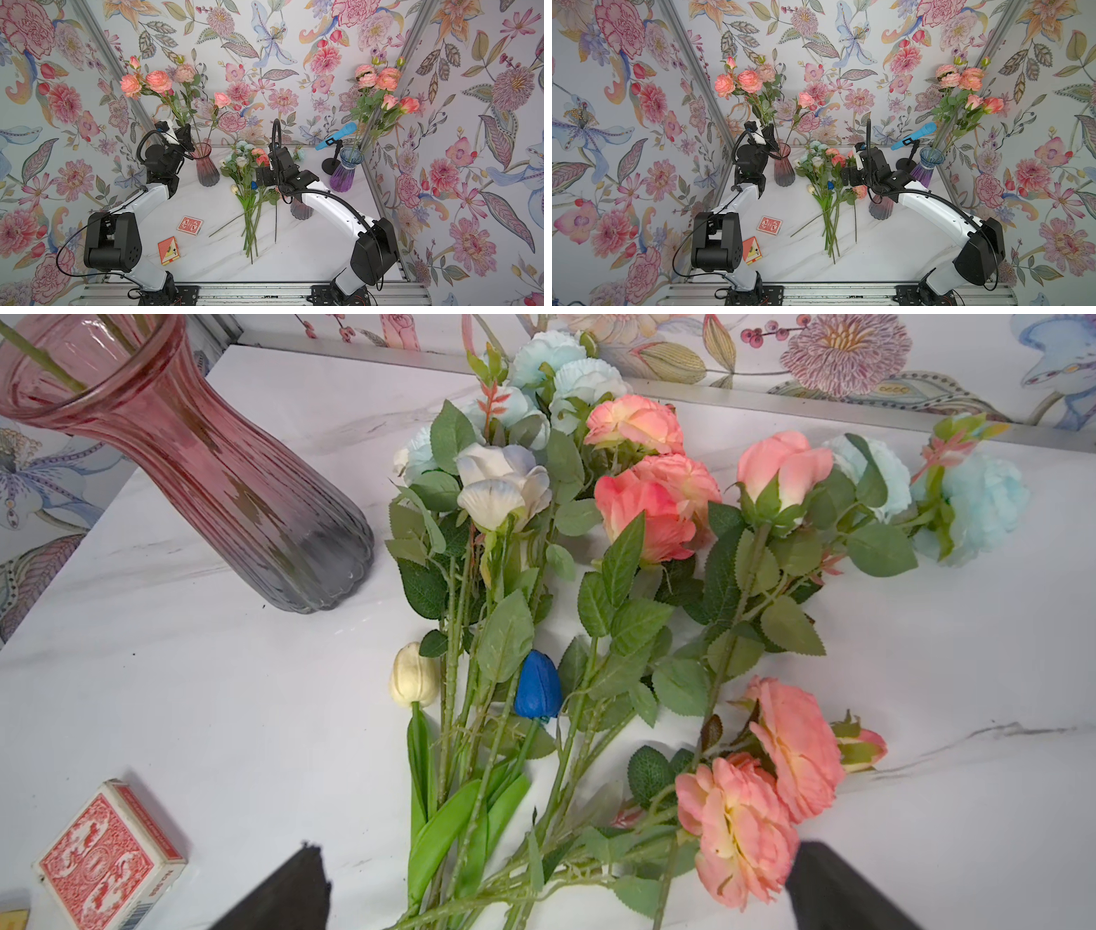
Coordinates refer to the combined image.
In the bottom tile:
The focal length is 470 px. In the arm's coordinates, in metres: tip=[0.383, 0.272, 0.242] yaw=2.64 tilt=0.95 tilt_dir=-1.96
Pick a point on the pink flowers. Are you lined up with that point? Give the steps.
Pink flowers: pixel (655, 503)
Where the gripper would land if lowered straight down: (614, 880)
Error right in the image ≈ 0.039 m
Error up in the image ≈ 0.195 m
Image right, in the arm's axes = (cos(yaw), sin(yaw)) = (cos(2.64), sin(2.64)) = (-0.877, 0.481)
Image up, in the arm's axes = (-sin(yaw), cos(yaw)) = (-0.481, -0.877)
Move = error right * image right + error up * image up = 0.039 * (-0.877, 0.481) + 0.195 * (-0.481, -0.877) = (-0.128, -0.152) m
Target = tip + move = (0.383, 0.272) + (-0.128, -0.152) = (0.255, 0.120) m
Distance to move = sqrt((-0.128)^2 + (-0.152)^2) = 0.199 m
Lined up (within 0.02 m)? 0.199 >= 0.02, so no
